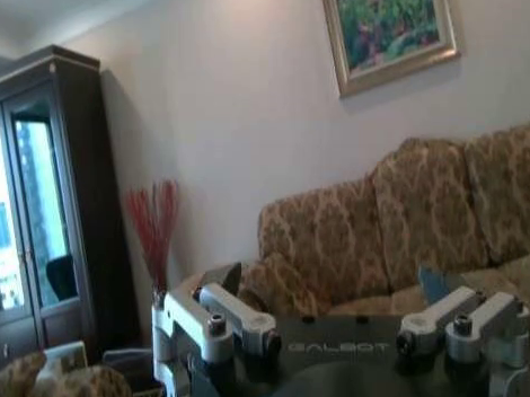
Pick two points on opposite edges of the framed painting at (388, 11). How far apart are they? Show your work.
Actual size ≈ 78.0 cm
Opposite edges: (328, 23), (447, 1)
Size in pixels = √((447 - 328)² + (23 - 1)²) = 121 px
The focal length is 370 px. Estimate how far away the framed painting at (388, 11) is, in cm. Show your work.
Distance from the camera = focal length × actual size / size in pixels = 370 × 78.0 / 121 = 238.5 cm
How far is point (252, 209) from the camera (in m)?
2.621
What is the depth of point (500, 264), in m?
1.896
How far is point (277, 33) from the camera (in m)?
2.604
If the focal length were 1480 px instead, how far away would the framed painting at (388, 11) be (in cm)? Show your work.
Distance from the camera = focal length × actual size / size in pixels = 1480 × 78.0 / 121 = 954.0 cm
